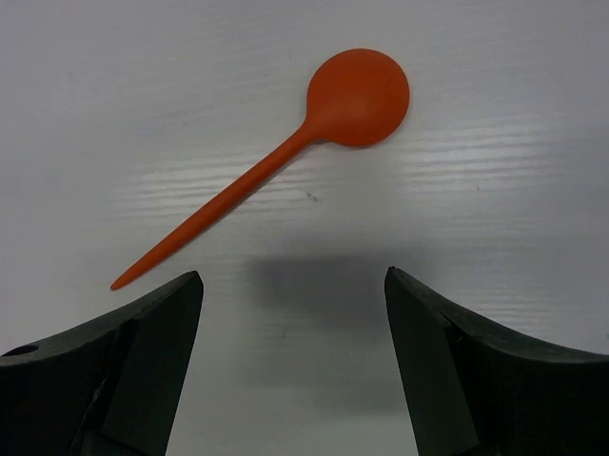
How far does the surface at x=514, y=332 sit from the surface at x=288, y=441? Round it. 15 centimeters
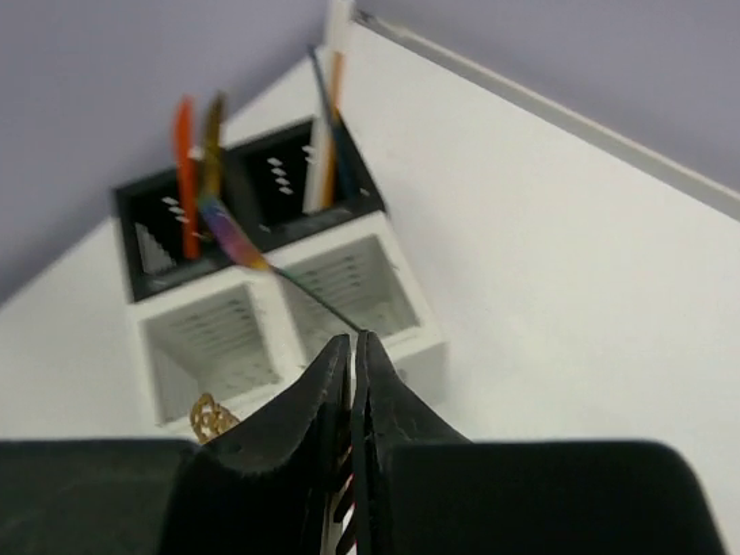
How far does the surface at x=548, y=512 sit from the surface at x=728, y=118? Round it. 56 centimeters
